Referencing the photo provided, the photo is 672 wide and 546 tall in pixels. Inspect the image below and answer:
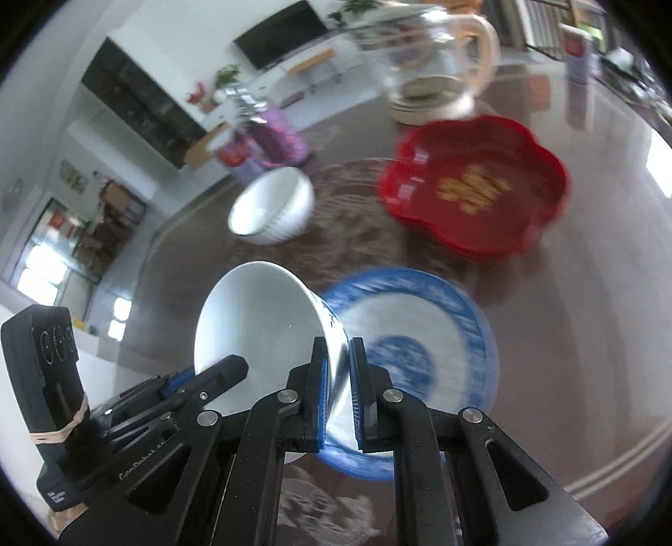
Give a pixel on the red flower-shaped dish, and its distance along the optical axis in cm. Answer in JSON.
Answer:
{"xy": [475, 185], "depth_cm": 21.8}

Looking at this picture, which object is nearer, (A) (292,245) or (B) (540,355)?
(B) (540,355)

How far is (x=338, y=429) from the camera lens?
0.554 ft

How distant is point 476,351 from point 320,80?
283.0 cm

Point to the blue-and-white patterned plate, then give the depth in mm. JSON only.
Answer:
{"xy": [441, 319], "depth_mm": 173}

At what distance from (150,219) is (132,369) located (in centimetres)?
352.1

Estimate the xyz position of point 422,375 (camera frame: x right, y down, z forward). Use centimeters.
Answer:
(6.9, 7.5, 18.1)

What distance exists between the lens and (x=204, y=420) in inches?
2.52

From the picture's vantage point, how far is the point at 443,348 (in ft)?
0.56

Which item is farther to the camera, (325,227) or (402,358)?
(325,227)

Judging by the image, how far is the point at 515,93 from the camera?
26.7 cm

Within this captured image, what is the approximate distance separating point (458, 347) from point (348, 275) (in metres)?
0.14

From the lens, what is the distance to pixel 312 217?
0.34 metres

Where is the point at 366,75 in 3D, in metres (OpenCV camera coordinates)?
(0.300, -1.800, 1.775)

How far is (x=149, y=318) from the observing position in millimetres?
470

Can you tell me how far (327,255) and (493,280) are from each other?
180mm

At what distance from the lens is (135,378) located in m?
0.41

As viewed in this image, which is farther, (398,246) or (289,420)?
(398,246)

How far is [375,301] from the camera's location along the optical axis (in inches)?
7.99
